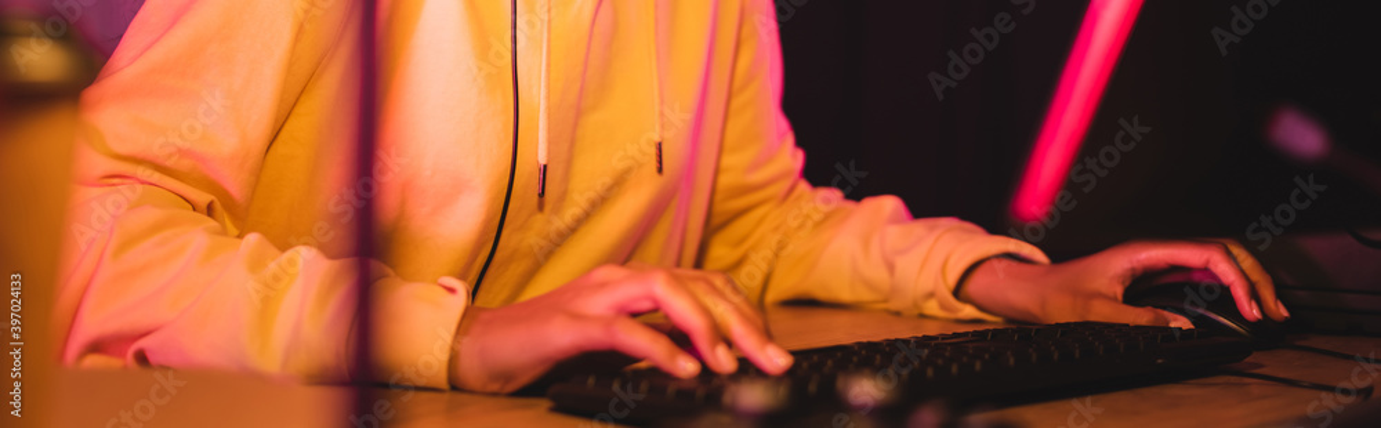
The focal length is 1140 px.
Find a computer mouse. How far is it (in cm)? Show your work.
Location: (1200, 304)
Edges: (1135, 279), (1283, 336)
Span in the image = sqrt((1283 - 1135)**2 + (336 - 279)**2) = 159 px
True span ~ 9.8 cm
Depth = focal length * true span / span in the image = 1140 * 9.8 / 159 = 70.3 cm
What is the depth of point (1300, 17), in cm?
84.0
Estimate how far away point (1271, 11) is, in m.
0.86
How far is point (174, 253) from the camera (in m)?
0.54
